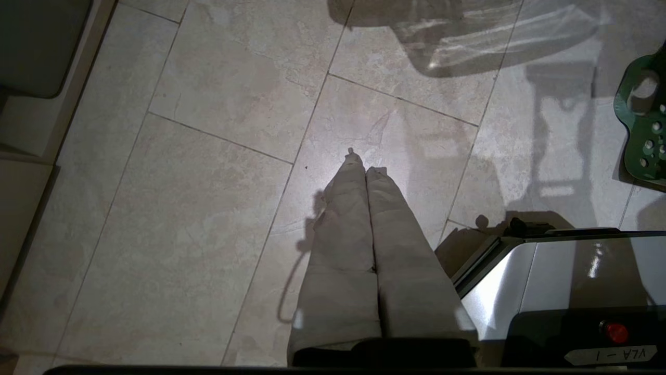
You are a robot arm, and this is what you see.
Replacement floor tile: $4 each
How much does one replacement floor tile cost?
One replacement floor tile costs $4.

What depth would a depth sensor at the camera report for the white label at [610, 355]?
44.7cm.

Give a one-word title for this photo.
Gripper

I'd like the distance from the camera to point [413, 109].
71.3cm.

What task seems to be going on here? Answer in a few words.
Unclear; gripper over bare floor

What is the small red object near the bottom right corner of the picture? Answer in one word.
Button

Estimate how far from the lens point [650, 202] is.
69.6cm.

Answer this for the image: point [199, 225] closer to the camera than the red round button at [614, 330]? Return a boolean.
False

